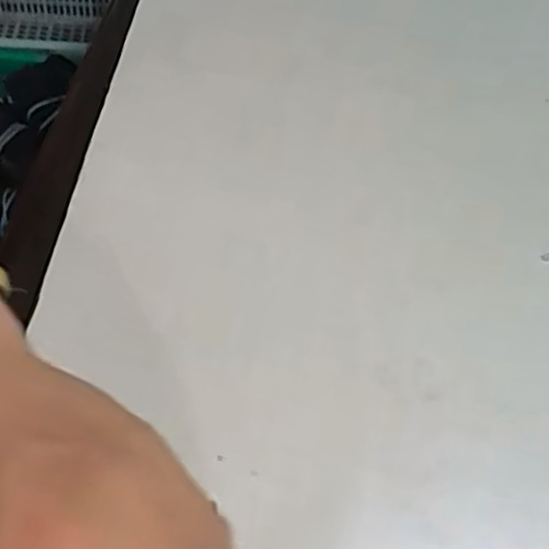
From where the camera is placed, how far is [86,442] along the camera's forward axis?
0.205m

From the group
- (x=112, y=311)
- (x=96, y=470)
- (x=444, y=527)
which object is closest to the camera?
(x=96, y=470)

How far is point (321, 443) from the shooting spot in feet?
0.935

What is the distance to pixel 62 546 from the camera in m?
0.184

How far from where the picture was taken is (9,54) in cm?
98.3

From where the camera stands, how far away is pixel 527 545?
27.9 centimetres

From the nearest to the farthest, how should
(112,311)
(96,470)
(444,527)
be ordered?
1. (96,470)
2. (444,527)
3. (112,311)

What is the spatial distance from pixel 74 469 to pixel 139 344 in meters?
0.103

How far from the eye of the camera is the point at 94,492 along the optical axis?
19.5 cm

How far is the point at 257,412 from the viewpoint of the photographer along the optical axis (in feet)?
0.945

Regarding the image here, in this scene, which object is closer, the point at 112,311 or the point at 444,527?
the point at 444,527

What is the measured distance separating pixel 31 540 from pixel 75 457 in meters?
0.024

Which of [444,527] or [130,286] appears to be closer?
[444,527]

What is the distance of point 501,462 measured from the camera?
29.1cm

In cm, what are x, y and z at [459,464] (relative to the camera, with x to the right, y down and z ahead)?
(7.0, 7.2, 28.9)

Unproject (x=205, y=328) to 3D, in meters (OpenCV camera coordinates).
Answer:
(-0.029, 0.023, 0.304)

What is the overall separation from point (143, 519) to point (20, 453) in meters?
0.038

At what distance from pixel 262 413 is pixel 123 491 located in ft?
0.315

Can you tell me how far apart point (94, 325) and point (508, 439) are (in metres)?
0.172

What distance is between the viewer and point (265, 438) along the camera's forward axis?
283 mm

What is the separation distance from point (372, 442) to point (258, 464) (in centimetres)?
4.6

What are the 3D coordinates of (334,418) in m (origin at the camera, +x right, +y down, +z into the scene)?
(0.023, 0.056, 0.290)

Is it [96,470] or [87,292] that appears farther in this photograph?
[87,292]
